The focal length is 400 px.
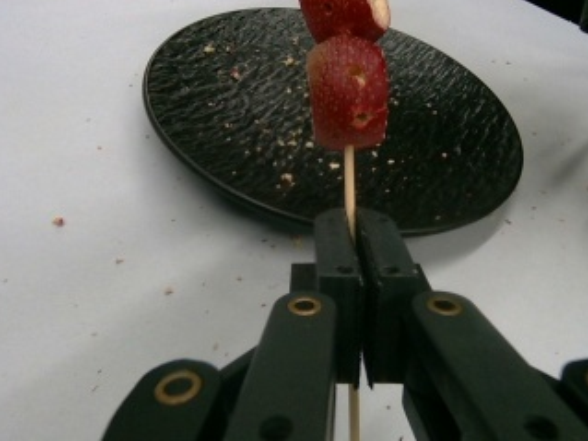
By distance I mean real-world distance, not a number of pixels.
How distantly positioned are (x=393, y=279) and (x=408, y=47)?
254 millimetres

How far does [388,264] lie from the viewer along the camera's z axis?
0.261 ft

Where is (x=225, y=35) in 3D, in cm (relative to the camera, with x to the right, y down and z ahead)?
(-4.3, -11.6, 25.2)

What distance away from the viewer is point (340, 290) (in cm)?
7.8

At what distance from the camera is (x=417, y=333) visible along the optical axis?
0.222 ft

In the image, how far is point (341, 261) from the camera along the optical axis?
3.28 inches

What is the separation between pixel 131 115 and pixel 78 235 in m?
0.082

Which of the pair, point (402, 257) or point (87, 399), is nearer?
point (402, 257)

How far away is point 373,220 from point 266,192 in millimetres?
74

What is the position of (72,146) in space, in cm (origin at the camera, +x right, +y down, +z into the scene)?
(-10.6, -3.5, 19.4)

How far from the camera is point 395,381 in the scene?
7.9 centimetres

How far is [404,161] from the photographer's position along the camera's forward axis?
209 millimetres

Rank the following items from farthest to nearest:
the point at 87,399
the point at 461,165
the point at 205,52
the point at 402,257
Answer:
the point at 205,52
the point at 461,165
the point at 87,399
the point at 402,257

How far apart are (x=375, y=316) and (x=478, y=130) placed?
19.2 cm

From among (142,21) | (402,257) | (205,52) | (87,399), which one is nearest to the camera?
(402,257)

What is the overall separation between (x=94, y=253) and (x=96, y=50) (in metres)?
0.159

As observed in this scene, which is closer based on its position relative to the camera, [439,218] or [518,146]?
[439,218]

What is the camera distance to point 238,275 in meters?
0.161

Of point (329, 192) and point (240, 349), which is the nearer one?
point (240, 349)

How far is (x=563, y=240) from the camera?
203 millimetres

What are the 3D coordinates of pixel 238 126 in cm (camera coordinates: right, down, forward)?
(-2.8, -4.8, 20.4)

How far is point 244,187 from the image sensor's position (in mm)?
163

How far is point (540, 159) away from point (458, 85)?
0.072m
